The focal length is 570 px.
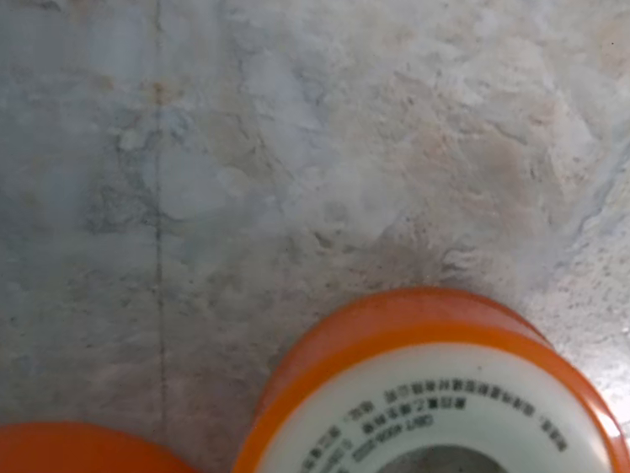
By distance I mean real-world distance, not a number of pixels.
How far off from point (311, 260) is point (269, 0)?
4.4 centimetres

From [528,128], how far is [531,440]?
0.187 feet

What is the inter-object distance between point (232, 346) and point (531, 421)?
62mm

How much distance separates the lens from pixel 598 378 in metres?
0.11

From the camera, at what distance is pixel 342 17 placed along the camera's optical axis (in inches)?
4.40

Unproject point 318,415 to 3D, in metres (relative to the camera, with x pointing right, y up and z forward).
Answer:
(0.001, -0.026, 0.088)

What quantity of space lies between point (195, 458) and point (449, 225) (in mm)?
69

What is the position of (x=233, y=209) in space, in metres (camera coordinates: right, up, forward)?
(-0.014, 0.004, 0.117)

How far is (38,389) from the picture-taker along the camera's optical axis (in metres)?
0.12

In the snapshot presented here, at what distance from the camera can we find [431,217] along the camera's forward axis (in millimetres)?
112

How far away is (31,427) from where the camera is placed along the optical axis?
0.383ft

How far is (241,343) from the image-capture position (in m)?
0.12

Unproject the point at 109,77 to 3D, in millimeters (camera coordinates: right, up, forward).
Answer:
(-34, 25, 118)

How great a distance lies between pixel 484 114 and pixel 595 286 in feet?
0.13

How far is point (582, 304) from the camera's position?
0.11 meters

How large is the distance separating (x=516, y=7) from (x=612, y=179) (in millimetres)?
36

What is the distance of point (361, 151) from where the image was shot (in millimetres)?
113

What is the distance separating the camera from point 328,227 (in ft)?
0.38
